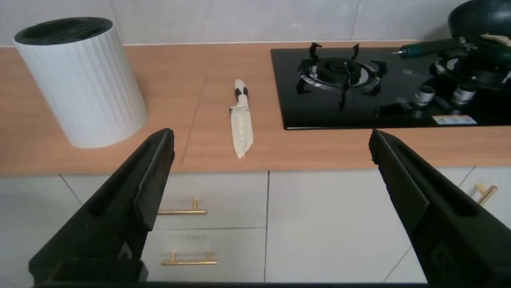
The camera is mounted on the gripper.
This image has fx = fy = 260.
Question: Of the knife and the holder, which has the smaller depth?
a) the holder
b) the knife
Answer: a

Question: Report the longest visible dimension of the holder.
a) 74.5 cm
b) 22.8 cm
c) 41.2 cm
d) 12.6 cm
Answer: b

